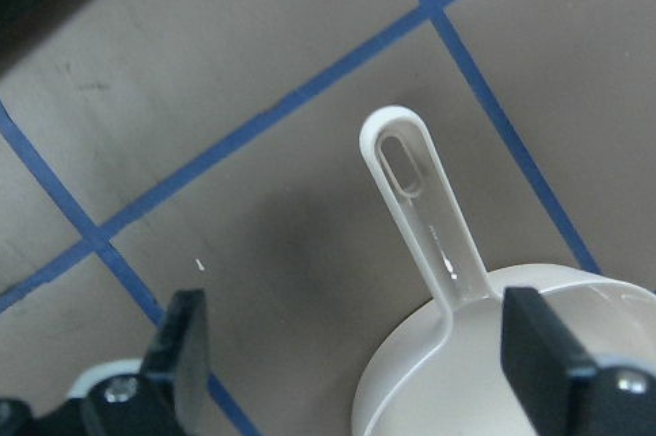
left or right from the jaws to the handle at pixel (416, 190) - right
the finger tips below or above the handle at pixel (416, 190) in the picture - below
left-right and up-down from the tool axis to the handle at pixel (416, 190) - 4.8 cm to the right, 3.4 cm down
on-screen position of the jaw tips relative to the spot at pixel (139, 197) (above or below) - below
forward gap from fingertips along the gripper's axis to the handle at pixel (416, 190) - 22.6 cm
